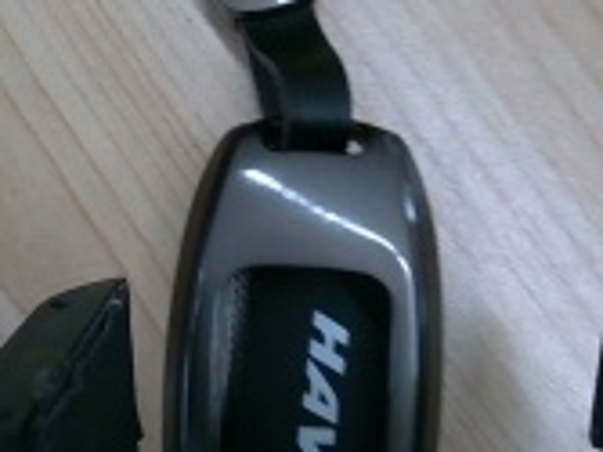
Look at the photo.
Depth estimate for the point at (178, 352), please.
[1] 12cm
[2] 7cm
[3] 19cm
[1]
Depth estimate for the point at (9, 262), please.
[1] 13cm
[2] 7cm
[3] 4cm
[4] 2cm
[1]
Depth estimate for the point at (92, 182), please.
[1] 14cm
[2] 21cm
[1]
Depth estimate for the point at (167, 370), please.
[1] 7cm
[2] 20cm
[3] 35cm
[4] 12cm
[4]
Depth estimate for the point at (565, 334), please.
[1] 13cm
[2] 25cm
[1]
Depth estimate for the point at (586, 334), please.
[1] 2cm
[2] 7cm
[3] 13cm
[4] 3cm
[3]
